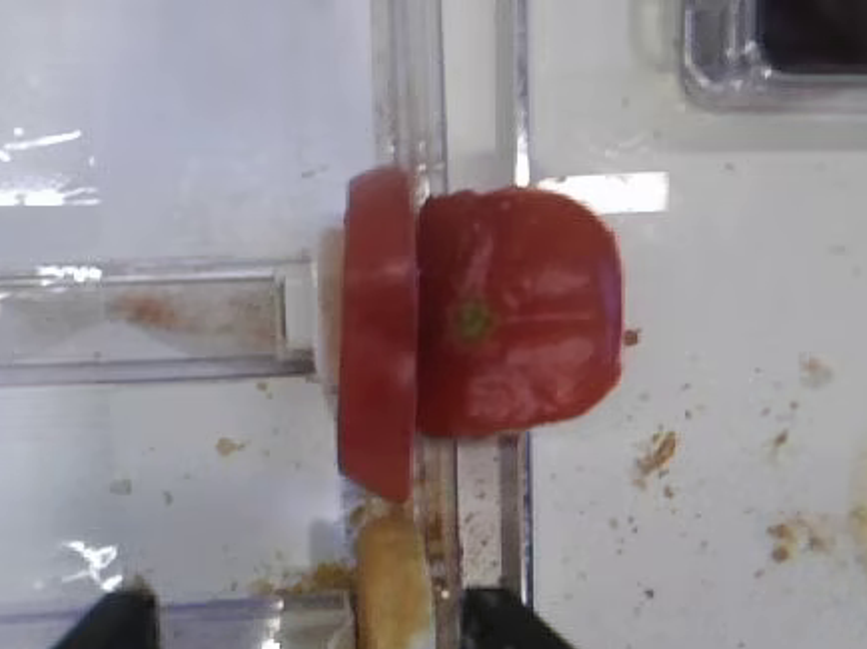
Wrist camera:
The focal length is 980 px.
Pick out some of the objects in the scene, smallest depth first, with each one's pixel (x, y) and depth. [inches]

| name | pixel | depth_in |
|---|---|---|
| red tomato | [378, 342] | 8.6 |
| red tomato | [522, 306] | 9.4 |

